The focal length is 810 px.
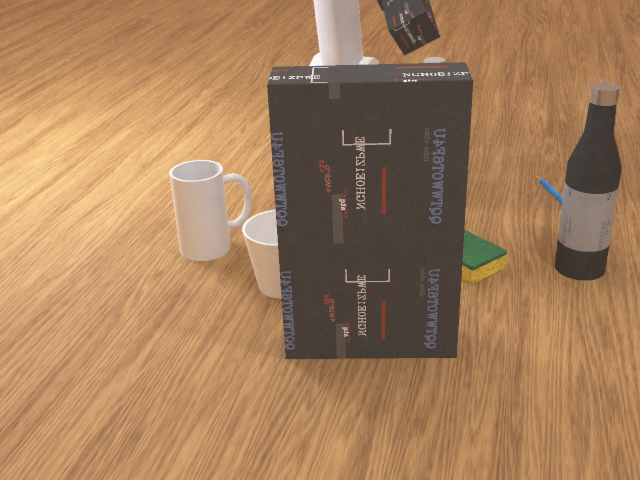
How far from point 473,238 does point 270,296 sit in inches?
10.50

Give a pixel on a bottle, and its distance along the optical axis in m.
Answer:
[590,191], 0.913 m

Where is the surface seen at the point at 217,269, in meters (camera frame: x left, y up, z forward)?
(0.129, -0.037, 1.020)

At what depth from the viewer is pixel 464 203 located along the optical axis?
0.757 metres

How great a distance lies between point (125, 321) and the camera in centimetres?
92.5

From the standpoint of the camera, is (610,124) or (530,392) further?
(610,124)

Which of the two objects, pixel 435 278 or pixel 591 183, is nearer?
pixel 435 278

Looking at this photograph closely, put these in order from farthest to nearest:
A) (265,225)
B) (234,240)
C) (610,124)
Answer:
1. (234,240)
2. (265,225)
3. (610,124)

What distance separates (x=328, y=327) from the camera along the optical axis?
83.1cm

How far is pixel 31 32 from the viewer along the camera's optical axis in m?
2.112

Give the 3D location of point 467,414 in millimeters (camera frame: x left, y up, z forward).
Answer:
(-140, -166, 768)

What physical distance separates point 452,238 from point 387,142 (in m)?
0.118

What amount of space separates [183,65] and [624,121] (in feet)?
3.091

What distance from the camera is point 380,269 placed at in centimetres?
79.5

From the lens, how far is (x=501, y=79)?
5.389ft

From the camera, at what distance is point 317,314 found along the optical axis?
823 millimetres

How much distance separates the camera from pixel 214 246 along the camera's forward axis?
3.396 ft

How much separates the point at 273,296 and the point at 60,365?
9.87 inches
